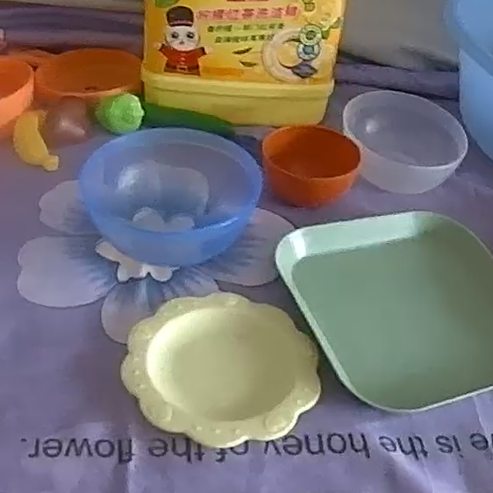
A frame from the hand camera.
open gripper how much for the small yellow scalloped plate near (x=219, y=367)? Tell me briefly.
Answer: Something like 9.9 cm.
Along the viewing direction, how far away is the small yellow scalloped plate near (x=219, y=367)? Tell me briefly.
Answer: Roughly 33.2 cm from the viewpoint.
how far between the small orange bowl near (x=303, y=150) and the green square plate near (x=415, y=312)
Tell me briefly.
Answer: Approximately 14.6 cm.
